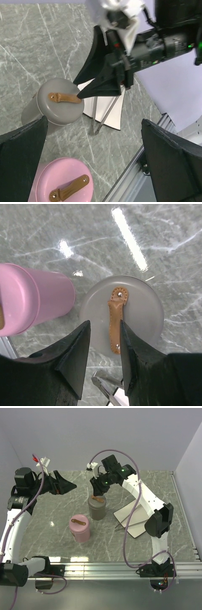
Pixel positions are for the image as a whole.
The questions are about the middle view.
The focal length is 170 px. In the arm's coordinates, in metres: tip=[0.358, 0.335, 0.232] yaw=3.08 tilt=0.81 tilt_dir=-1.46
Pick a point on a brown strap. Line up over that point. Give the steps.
Brown strap: pixel (115, 320)
Where the gripper would land: (112, 317)
Offset right in the image ≈ 0.003 m
Offset up in the image ≈ -0.003 m
Image right, in the arm's axes = (cos(yaw), sin(yaw)) = (cos(3.08), sin(3.08)) = (-0.998, 0.062)
Image up, in the arm's axes = (-sin(yaw), cos(yaw)) = (-0.062, -0.998)
Move = offset right × image right + offset up × image up = 0.003 × (-0.998, 0.062) + (-0.003) × (-0.062, -0.998) = (-0.003, 0.003) m
New position = tip + move = (0.358, 0.335) + (-0.003, 0.003) = (0.355, 0.338) m
Distance to move = √((-0.003)² + 0.003²) = 0.004 m
Already lined up (within 0.02 m)? 0.004 < 0.02, so yes
